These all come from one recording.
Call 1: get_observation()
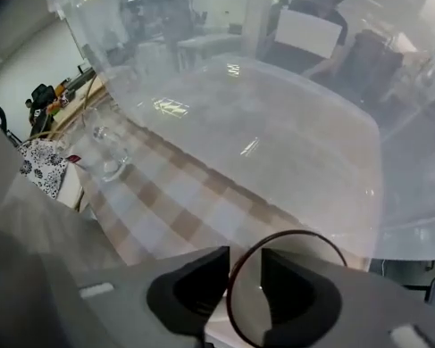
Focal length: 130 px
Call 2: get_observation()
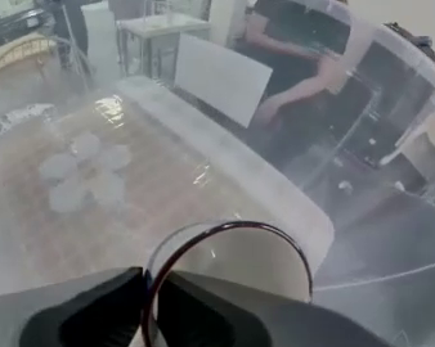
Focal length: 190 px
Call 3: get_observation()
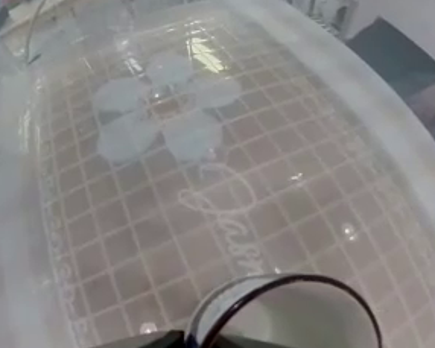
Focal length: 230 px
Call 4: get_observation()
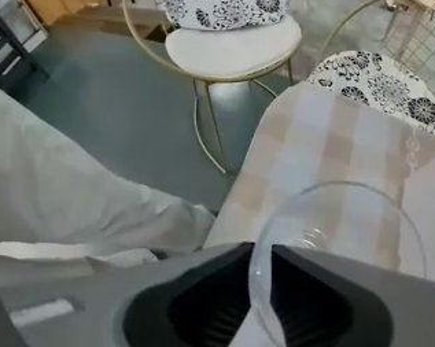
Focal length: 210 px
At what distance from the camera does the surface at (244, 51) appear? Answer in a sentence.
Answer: Seen from the camera, the surface at (244, 51) lies at a depth of 507 millimeters.
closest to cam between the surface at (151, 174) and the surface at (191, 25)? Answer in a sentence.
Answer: Of the surface at (151, 174) and the surface at (191, 25), nearest the camera position is the surface at (191, 25).
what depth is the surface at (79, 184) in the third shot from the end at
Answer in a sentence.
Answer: The depth of the surface at (79, 184) in the third shot from the end is 277 millimeters.
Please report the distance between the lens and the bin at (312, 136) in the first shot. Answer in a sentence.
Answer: The depth of the bin at (312, 136) in the first shot is 218 millimeters.
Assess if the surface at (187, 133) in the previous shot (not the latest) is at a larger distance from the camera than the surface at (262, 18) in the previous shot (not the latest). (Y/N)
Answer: N
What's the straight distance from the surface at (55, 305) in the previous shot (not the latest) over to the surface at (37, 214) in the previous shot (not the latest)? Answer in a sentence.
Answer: The distance from the surface at (55, 305) in the previous shot (not the latest) to the surface at (37, 214) in the previous shot (not the latest) is 99 millimeters.
